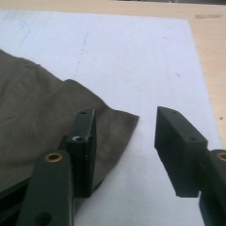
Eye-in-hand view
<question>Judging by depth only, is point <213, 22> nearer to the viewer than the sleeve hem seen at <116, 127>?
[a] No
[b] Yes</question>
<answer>[a] No</answer>
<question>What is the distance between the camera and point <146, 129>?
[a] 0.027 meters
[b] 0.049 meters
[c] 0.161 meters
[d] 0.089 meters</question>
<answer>[c] 0.161 meters</answer>
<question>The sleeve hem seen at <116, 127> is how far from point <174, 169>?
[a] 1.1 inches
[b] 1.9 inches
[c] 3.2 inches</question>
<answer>[c] 3.2 inches</answer>
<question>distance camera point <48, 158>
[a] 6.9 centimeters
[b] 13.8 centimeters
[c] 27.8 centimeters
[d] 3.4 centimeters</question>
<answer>[a] 6.9 centimeters</answer>
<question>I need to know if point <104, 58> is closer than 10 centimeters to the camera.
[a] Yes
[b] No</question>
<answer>[b] No</answer>
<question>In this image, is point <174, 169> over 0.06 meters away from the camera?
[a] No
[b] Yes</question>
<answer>[b] Yes</answer>
